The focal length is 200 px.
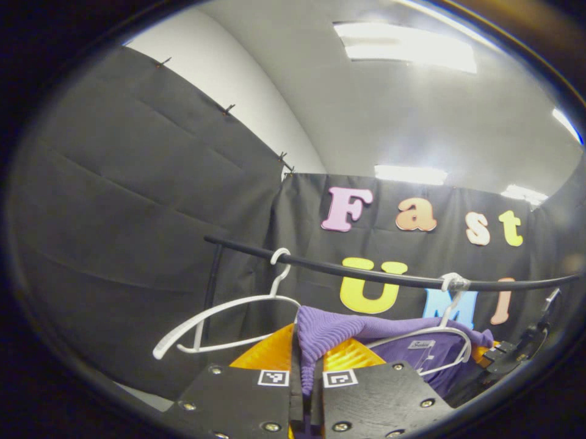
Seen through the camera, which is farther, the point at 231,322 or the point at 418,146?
the point at 418,146

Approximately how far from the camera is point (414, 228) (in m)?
0.924

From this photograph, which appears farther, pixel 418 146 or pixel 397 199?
pixel 418 146

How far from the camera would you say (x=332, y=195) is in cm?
123.3

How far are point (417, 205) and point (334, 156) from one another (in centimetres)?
226.5

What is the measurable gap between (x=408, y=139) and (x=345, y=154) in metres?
1.072

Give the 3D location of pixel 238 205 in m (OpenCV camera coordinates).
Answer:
(-0.317, -0.096, 1.105)

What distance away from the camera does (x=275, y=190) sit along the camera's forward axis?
1395mm

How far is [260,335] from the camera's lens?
84.1cm

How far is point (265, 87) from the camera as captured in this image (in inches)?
61.05

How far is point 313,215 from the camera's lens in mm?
1193

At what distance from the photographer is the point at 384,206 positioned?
1074mm

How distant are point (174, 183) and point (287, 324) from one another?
3.054 ft

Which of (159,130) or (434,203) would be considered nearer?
(159,130)

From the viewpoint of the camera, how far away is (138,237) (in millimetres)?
593

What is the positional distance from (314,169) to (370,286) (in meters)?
2.312

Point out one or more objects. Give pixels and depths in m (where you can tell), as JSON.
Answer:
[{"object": "purple sweater", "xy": [331, 331]}, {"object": "rail", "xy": [386, 277], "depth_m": 0.255}]

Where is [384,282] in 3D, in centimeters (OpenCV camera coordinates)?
(13.8, 10.9, 25.6)
